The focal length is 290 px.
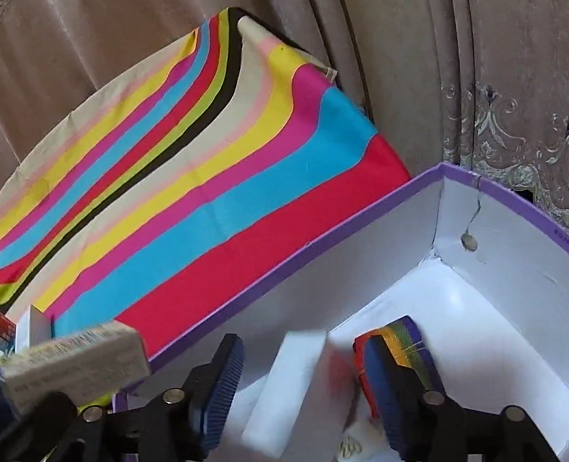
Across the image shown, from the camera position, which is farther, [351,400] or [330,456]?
[351,400]

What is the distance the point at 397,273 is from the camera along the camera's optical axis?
250 mm

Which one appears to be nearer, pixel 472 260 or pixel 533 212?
pixel 533 212

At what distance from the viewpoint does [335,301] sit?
0.734ft

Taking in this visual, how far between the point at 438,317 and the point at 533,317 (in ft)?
0.291

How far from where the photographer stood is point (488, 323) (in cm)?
19.9

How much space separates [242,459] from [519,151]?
923mm

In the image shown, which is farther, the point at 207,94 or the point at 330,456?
the point at 207,94

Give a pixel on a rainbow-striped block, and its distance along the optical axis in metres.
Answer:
[410, 343], 0.188 metres

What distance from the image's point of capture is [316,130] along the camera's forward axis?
267 millimetres

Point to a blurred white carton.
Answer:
(301, 400)

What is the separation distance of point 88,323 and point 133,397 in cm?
10.2

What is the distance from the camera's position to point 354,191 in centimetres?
21.2

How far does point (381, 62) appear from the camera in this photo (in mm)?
604

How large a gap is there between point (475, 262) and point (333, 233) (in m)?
0.142

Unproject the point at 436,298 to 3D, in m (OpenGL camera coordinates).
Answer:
(0.138, -0.059, -0.233)

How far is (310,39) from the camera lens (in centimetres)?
48.8

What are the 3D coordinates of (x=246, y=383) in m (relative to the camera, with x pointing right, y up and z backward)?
(-0.034, -0.132, -0.228)

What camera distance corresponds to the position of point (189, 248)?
234mm
